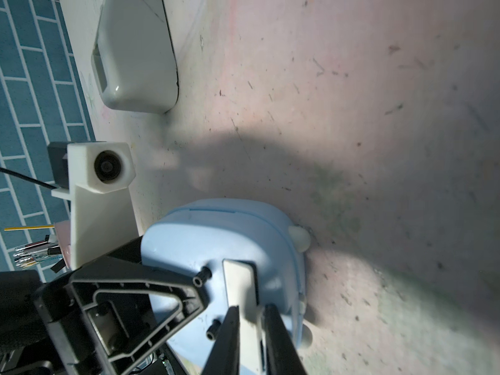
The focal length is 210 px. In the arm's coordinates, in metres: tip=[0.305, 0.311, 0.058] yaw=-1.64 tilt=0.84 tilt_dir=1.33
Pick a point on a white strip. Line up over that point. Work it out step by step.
White strip: pixel (241, 286)
Going straight down, the gripper lands at: (254, 310)
Error right in the picture ≈ -0.008 m
Error up in the picture ≈ 0.008 m
Picture right, in the arm's axes = (cos(yaw), sin(yaw)) = (cos(-1.64), sin(-1.64)) = (-0.069, -0.998)
Picture up, in the arm's axes = (-sin(yaw), cos(yaw)) = (0.998, -0.069)
Move = error right × picture right + error up × picture up = -0.008 × (-0.069, -0.998) + 0.008 × (0.998, -0.069) = (0.009, 0.007) m
New position = tip + move = (0.305, 0.311) + (0.009, 0.007) = (0.314, 0.318) m
Distance to move = √(0.009² + 0.007²) = 0.011 m
Lined up to begin with (within 0.02 m)? 0.011 < 0.02, so yes
